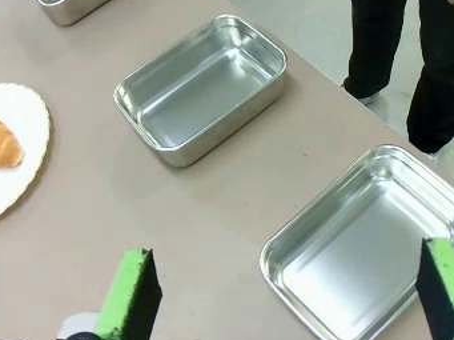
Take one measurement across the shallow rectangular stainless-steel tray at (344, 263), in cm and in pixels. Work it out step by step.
Actual size ≈ 18.4 cm
Opposite edges: (297, 315), (436, 175)
Size in the image = sqrt((436 - 297)^2 + (315 - 175)^2) = 197 px
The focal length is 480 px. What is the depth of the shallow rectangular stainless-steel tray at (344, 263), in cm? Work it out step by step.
Distance from the camera = focal length * actual size / size in the image = 480 * 18.4 / 197 = 44.8 cm
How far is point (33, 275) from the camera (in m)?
0.476
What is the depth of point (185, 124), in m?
0.568
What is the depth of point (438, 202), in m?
0.443
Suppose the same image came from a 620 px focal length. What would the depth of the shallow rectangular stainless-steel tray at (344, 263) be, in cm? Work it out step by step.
Distance from the camera = focal length * actual size / size in the image = 620 * 18.4 / 197 = 57.9 cm
